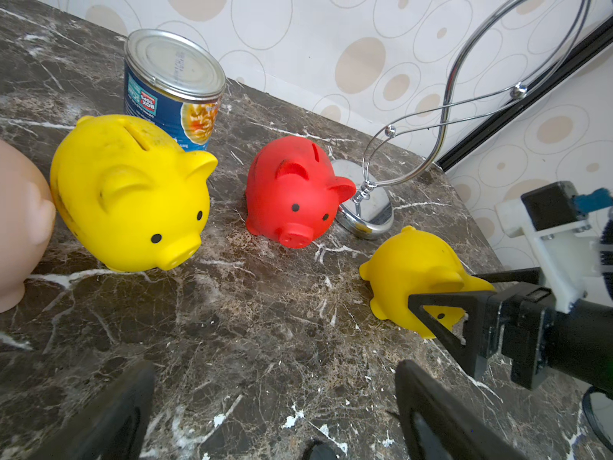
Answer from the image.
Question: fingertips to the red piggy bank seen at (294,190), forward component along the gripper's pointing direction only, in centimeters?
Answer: Roughly 17.0 cm.

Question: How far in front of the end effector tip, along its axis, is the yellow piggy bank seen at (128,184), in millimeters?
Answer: Roughly 81 mm.

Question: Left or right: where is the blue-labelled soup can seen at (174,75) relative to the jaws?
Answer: Left.

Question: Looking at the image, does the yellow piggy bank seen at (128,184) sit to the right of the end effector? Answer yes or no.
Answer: No.

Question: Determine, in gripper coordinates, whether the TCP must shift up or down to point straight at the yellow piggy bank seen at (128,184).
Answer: Up.

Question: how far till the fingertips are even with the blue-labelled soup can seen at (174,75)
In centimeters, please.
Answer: Roughly 18.4 cm.

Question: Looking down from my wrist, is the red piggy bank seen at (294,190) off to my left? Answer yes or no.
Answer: No.

